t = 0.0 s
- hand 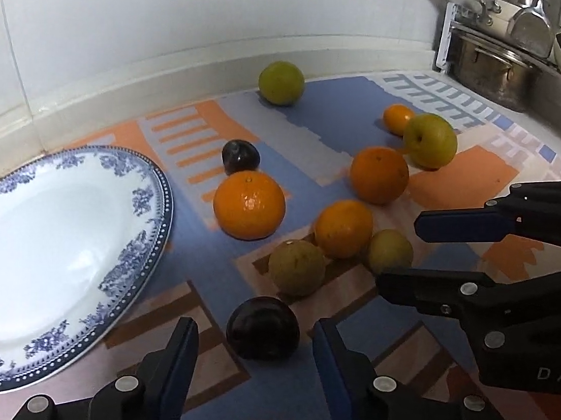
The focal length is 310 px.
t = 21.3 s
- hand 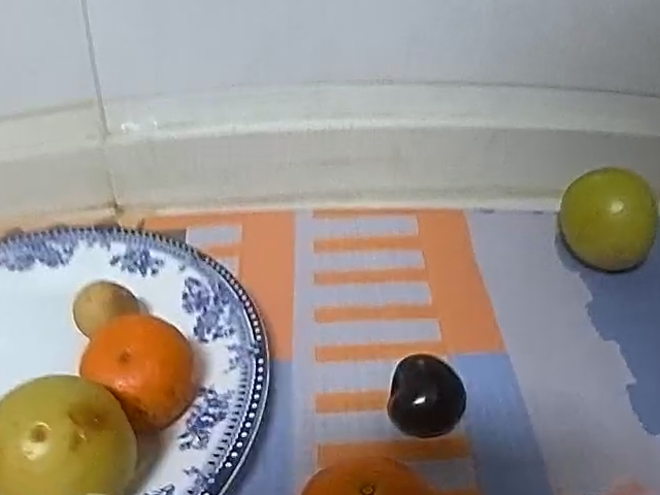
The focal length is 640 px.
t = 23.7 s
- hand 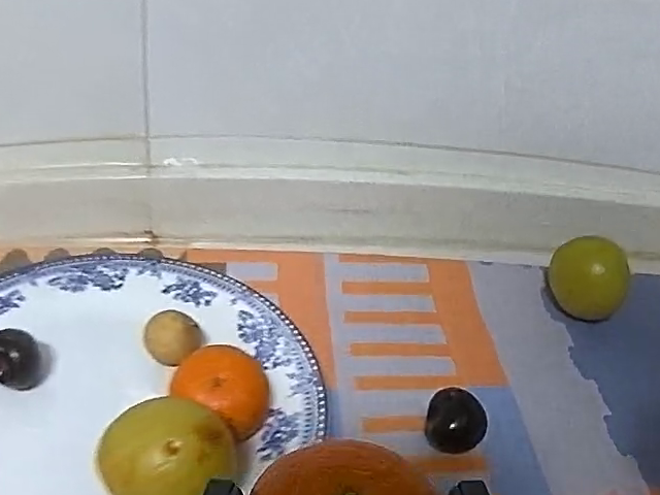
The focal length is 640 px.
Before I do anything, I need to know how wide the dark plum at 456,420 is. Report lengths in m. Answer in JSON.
{"estimate_m": 0.028}
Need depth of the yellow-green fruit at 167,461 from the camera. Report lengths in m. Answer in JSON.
{"estimate_m": 0.198}
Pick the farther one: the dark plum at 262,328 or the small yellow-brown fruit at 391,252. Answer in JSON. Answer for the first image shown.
{"estimate": "small yellow-brown fruit"}
